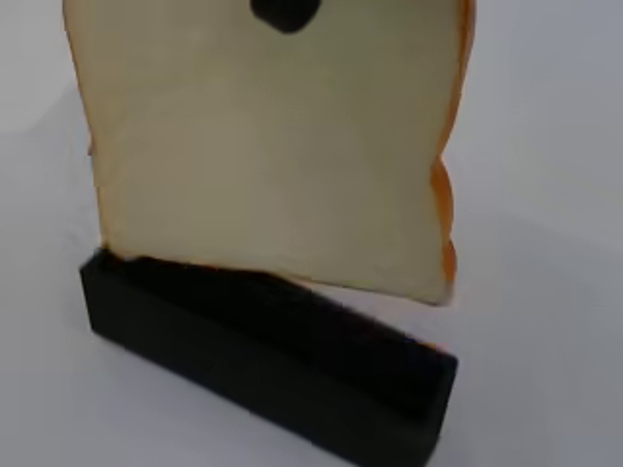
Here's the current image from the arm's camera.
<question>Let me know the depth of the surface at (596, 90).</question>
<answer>43.2 cm</answer>
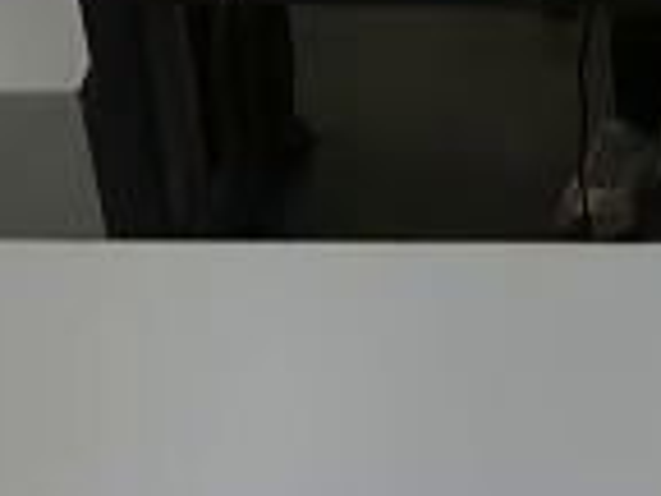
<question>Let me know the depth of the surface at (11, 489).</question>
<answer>65.4 cm</answer>
